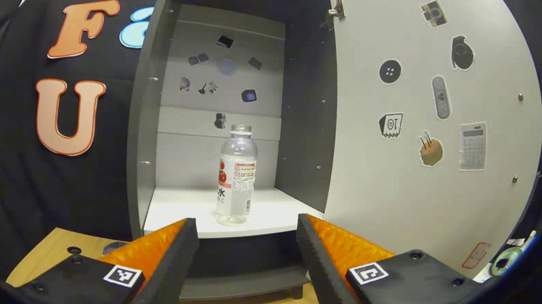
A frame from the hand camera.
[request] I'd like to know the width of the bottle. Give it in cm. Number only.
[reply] 6.1
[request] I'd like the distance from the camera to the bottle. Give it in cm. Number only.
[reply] 35.4
